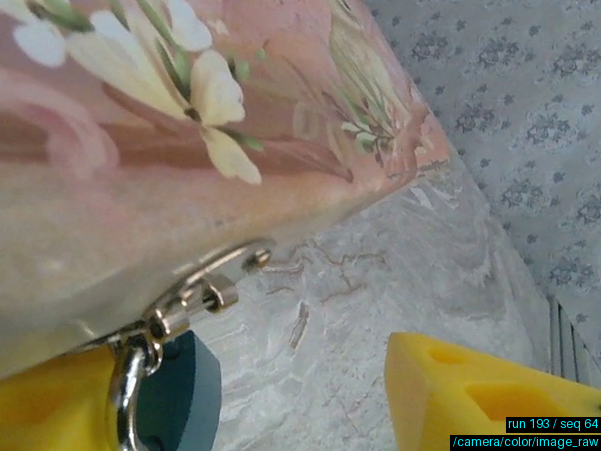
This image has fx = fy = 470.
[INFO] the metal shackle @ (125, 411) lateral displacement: left: 2.3 centimetres
